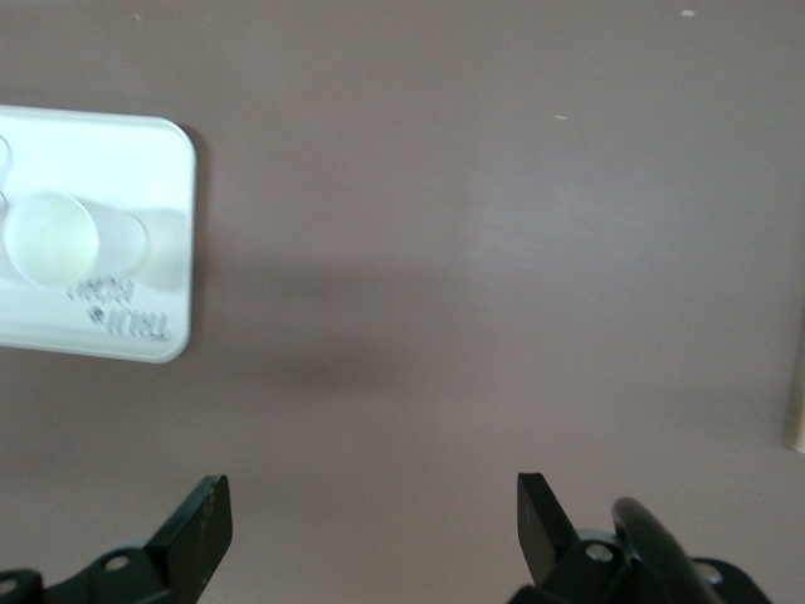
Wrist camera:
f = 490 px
(1) After spinning the image a half circle, would the cup lie left or right of centre?
[1] left
[2] right
Solution: [2]
(2) If the gripper needs to retreat from the cup, does it go left or right from the camera's viewpoint?
[1] right
[2] left
Solution: [1]
